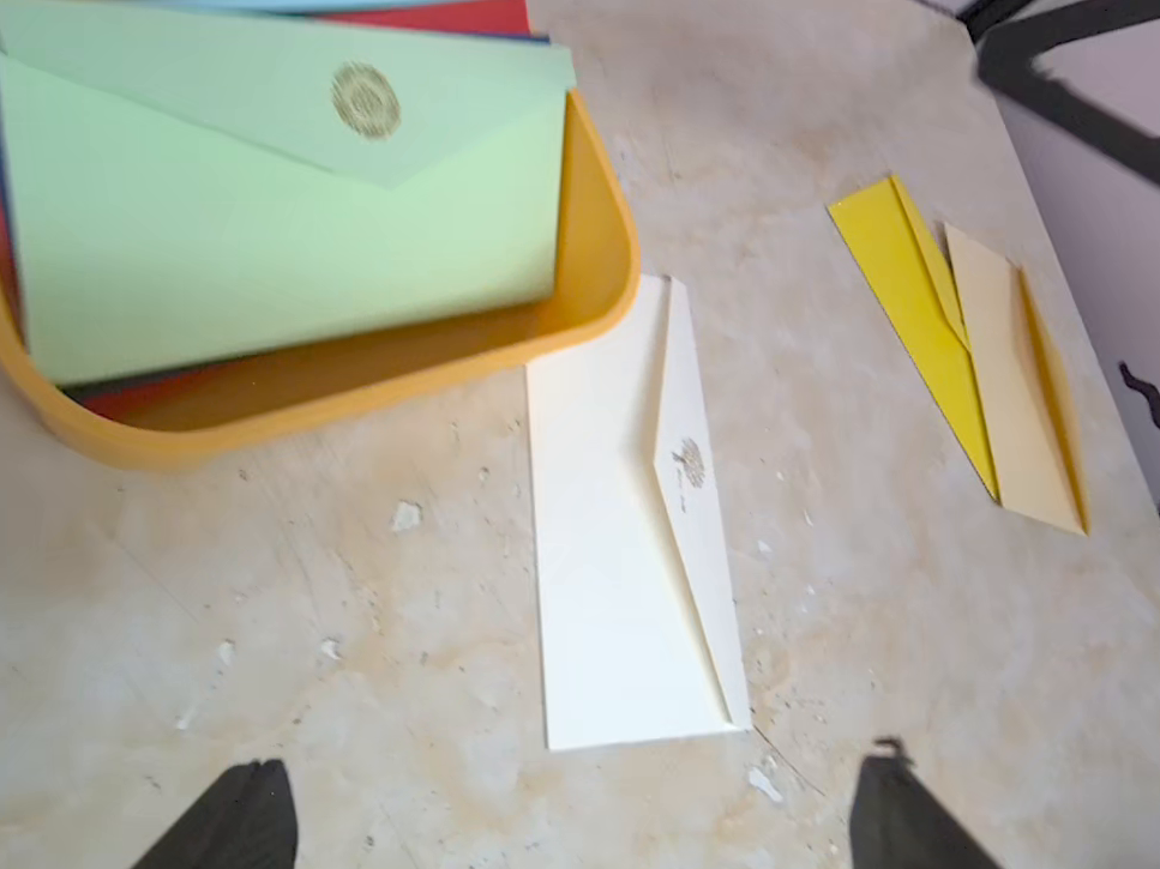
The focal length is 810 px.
1. Is it wrong to say that the pale green envelope located at (252, 230) sits left of the cream envelope located at (636, 601) from the camera's point of view?
no
2. If you index the photo as a matrix with rows counted from the top, does the cream envelope located at (636, 601) sit in a later row than the pale green envelope located at (252, 230)?
yes
3. In the camera's view, should the gripper head left or right to get from the pale green envelope located at (252, 230) to the cream envelope located at (636, 601)?
right
